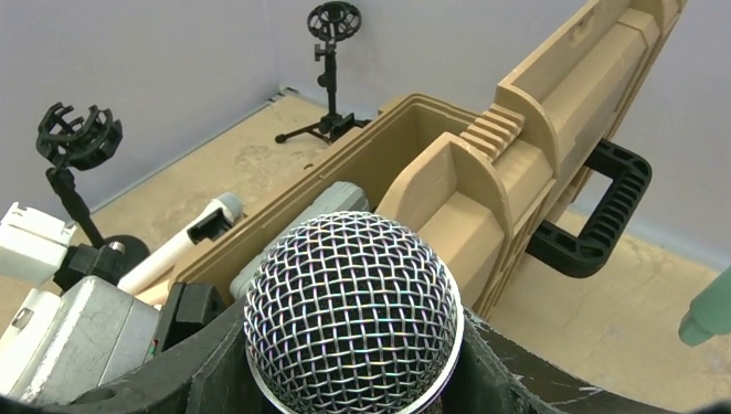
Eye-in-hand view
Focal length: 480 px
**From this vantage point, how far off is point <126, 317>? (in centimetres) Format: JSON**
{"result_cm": 14.0}

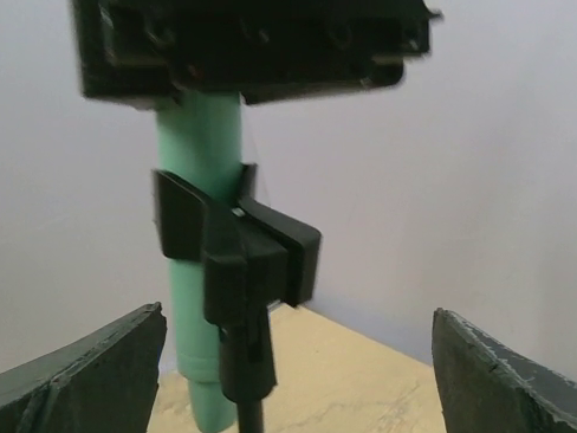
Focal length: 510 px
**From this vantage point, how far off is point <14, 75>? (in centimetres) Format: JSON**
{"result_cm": 55.0}

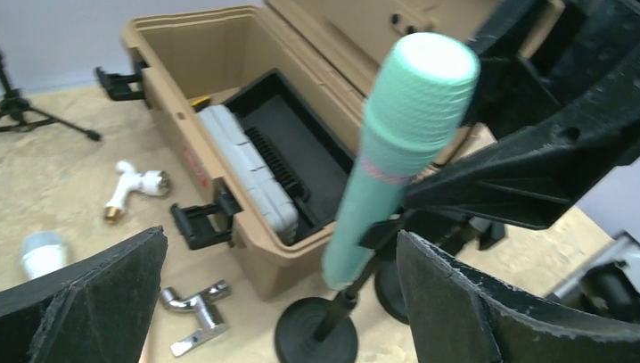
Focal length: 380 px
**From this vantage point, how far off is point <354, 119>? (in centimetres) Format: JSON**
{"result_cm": 54.2}

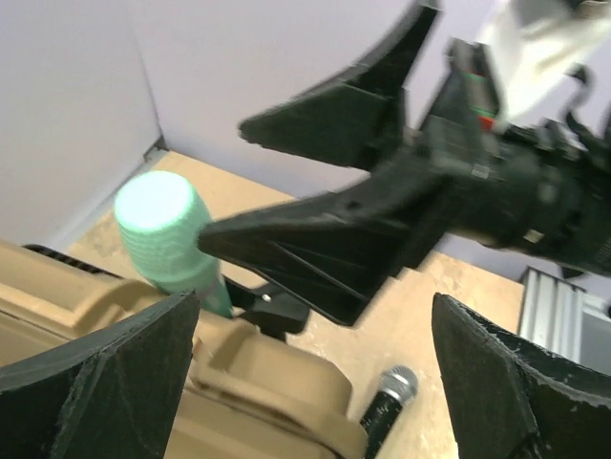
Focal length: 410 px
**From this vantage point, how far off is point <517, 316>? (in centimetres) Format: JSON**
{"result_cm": 62.6}

